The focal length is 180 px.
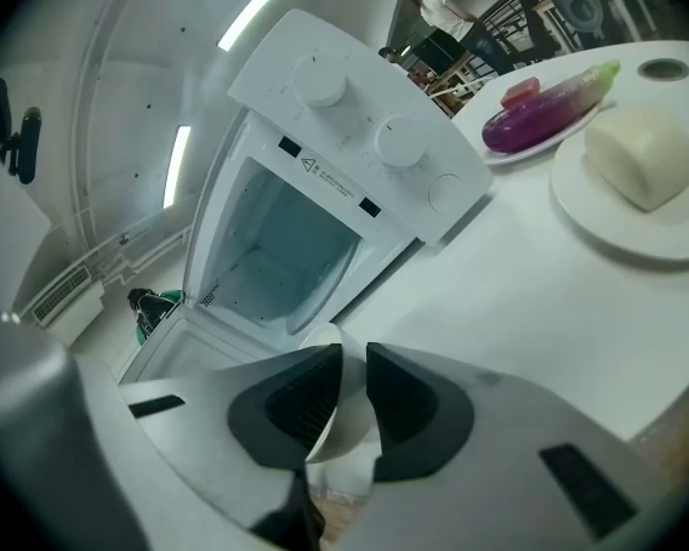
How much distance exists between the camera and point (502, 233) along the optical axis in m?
0.120

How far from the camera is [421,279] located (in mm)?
185

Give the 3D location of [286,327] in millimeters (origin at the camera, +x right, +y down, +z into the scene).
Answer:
(-112, 101, 344)

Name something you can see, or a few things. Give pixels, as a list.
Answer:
- bowl (339, 433)

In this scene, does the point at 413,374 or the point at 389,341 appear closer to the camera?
the point at 413,374

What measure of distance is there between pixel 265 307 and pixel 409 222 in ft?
1.203

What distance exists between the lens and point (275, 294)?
1.475 feet

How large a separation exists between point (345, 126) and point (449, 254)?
0.495ft

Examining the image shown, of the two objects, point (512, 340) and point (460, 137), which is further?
point (460, 137)

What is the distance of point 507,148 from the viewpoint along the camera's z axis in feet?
0.382

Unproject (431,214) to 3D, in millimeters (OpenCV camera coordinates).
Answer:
(78, -54, 147)

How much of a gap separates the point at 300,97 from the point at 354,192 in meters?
0.099

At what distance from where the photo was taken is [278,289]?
0.465 meters

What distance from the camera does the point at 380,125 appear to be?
0.108 metres

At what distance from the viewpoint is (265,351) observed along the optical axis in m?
0.321

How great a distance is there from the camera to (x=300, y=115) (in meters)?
0.107

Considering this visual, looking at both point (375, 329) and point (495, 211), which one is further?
point (375, 329)

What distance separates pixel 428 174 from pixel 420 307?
0.123 metres
